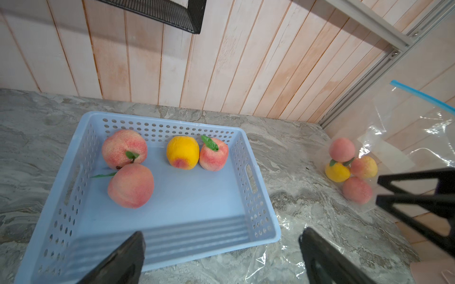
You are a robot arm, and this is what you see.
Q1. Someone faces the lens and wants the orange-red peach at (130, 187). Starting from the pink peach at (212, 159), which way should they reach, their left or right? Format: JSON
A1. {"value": "right"}

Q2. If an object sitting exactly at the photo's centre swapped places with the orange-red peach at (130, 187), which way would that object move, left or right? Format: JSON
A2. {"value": "left"}

